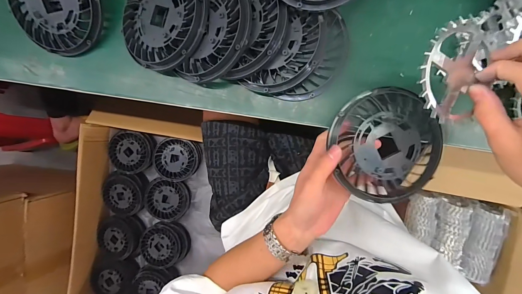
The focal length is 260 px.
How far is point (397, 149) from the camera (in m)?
0.292
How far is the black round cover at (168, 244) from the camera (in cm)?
82.3
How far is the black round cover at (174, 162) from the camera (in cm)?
77.2
